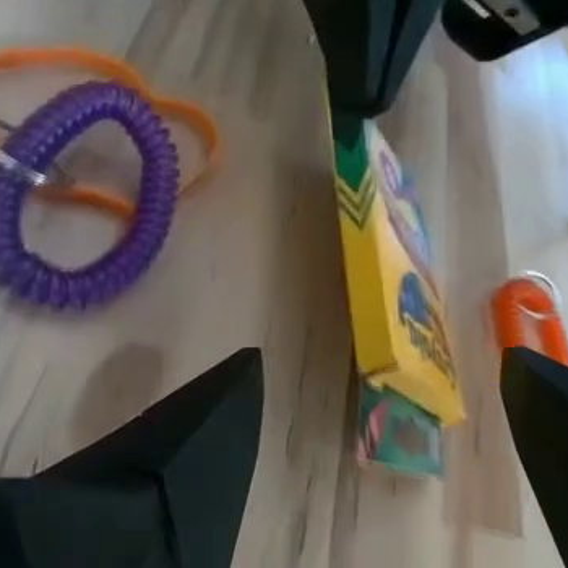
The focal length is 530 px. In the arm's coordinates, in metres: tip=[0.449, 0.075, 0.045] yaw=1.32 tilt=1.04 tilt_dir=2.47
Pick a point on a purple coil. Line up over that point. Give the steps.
Purple coil: pixel (52, 286)
Going straight down, the gripper lands at: (359, 377)
Offset right in the image ≈ -0.063 m
Offset up in the image ≈ 0.017 m
Image right, in the arm's axes = (cos(yaw), sin(yaw)) = (cos(1.32), sin(1.32)) = (0.248, 0.969)
Image up, in the arm's axes = (-sin(yaw), cos(yaw)) = (-0.969, 0.248)
Move = offset right · image right + offset up · image up = -0.063 · (0.248, 0.969) + 0.017 · (-0.969, 0.248) = (-0.032, -0.057) m
Goal = tip + move = (0.449, 0.075) + (-0.032, -0.057) = (0.417, 0.018) m
Distance to move = √((-0.032)² + (-0.057)²) = 0.065 m
Lined up before moving (within 0.02 m)? 0.065 ≥ 0.02, so no
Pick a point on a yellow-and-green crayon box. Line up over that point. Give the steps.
Yellow-and-green crayon box: pixel (403, 354)
Going straight down, the gripper lands at: (359, 377)
Offset right in the image ≈ 0.011 m
Offset up in the image ≈ 0.008 m
Image right, in the arm's axes = (cos(yaw), sin(yaw)) = (cos(1.32), sin(1.32)) = (0.248, 0.969)
Image up, in the arm's axes = (-sin(yaw), cos(yaw)) = (-0.969, 0.248)
Move = offset right · image right + offset up · image up = 0.011 · (0.248, 0.969) + 0.008 · (-0.969, 0.248) = (-0.005, 0.013) m
Goal = tip + move = (0.449, 0.075) + (-0.005, 0.013) = (0.444, 0.088) m
Distance to move = √((-0.005)² + 0.013²) = 0.014 m
Lined up before moving (within 0.02 m)? 0.014 < 0.02, so yes
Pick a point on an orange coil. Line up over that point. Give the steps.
Orange coil: pixel (521, 301)
Going straight down, the gripper lands at: (359, 377)
Offset right in the image ≈ 0.122 m
Offset up in the image ≈ 0.073 m
Image right, in the arm's axes = (cos(yaw), sin(yaw)) = (cos(1.32), sin(1.32)) = (0.248, 0.969)
Image up, in the arm's axes = (-sin(yaw), cos(yaw)) = (-0.969, 0.248)
Move = offset right · image right + offset up · image up = 0.122 · (0.248, 0.969) + 0.073 · (-0.969, 0.248) = (-0.040, 0.136) m
Goal = tip + move = (0.449, 0.075) + (-0.040, 0.136) = (0.409, 0.211) m
Distance to move = √((-0.040)² + 0.136²) = 0.142 m
Lined up before moving (within 0.02 m)? 0.142 ≥ 0.02, so no
